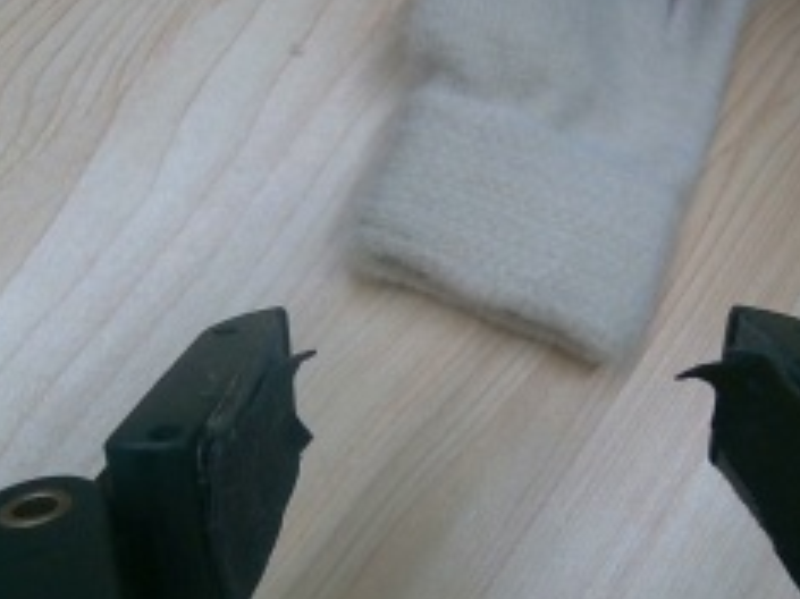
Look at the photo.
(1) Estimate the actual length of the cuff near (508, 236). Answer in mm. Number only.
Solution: 80
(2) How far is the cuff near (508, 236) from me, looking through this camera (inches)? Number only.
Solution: 7.5
